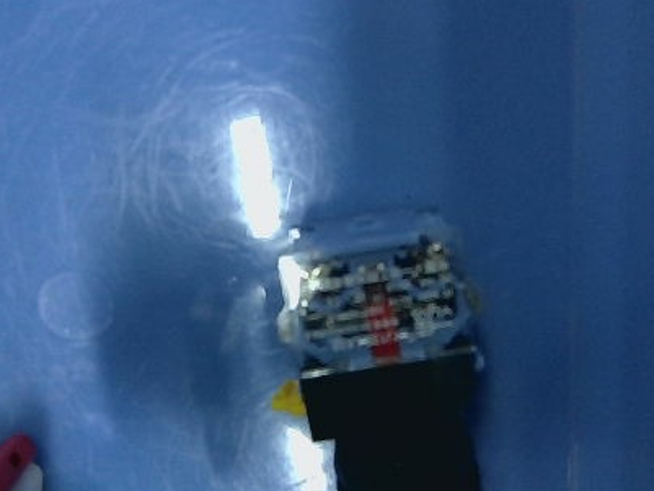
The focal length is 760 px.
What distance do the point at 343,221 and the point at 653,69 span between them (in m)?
0.07

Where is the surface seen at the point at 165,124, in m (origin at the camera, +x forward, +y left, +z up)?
(0.154, 0.032, 0.024)

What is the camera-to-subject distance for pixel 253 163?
0.16 metres

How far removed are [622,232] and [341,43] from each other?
6.6 centimetres

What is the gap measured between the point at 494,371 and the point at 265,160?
0.224 feet

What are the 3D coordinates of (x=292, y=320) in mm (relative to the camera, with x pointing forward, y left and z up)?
(137, 6, -14)

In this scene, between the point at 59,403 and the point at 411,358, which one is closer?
the point at 411,358

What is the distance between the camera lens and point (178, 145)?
6.12 inches

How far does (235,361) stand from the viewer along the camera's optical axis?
168 mm

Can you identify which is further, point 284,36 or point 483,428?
point 483,428

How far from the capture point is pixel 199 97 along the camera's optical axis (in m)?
0.15

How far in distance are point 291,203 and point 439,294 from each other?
4.0 cm

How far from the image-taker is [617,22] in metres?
0.14

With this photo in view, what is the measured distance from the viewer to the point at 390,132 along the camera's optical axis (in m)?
0.15

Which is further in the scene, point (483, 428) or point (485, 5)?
point (483, 428)

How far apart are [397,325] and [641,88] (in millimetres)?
61

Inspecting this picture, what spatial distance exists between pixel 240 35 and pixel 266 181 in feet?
0.10

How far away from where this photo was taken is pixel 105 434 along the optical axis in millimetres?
172

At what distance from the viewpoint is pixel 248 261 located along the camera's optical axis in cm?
16.2

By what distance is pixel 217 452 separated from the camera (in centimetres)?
17.4

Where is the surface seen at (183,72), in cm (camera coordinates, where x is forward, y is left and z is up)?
(15.1, 2.8, 3.4)
